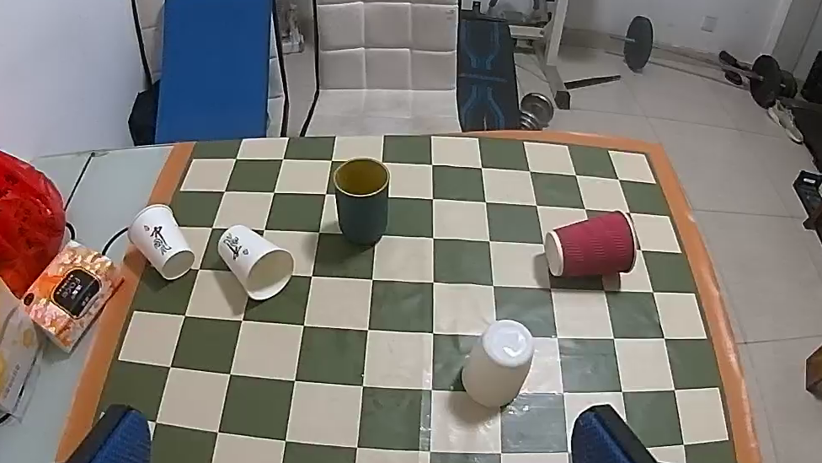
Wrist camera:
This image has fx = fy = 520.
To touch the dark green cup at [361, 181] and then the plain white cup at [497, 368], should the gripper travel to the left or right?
right
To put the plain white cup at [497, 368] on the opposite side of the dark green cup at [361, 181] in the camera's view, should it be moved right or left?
left
